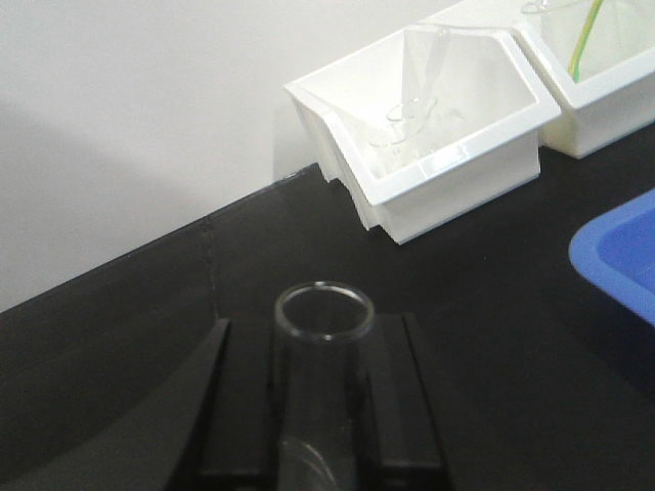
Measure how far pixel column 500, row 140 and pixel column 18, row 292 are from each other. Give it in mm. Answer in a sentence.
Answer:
Taking depth into account, pixel column 500, row 140 and pixel column 18, row 292 are 574 mm apart.
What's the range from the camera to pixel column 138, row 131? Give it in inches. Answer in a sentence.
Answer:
Seen from the camera, pixel column 138, row 131 lies at a depth of 22.8 in.
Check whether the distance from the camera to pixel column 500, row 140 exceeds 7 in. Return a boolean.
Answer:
True
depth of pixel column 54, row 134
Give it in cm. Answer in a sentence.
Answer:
The camera sees pixel column 54, row 134 at a depth of 56.0 cm.
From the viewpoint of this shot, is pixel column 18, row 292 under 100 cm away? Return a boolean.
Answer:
True
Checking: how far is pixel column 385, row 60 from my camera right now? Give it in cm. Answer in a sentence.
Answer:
Measured from the camera, pixel column 385, row 60 is 55.1 cm away.
